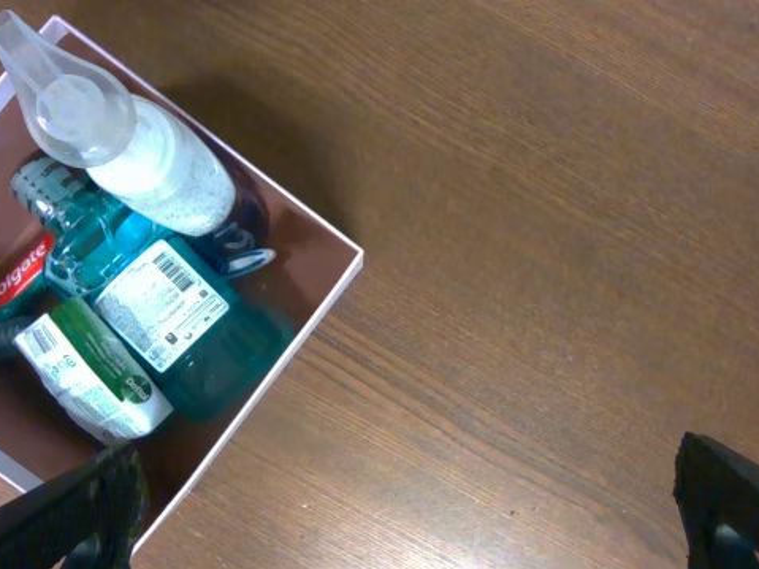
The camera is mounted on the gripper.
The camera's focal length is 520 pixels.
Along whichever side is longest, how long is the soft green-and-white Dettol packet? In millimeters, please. About 83 millimeters.
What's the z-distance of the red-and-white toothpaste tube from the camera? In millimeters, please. About 310 millimeters.
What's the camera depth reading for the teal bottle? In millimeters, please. About 301 millimeters.
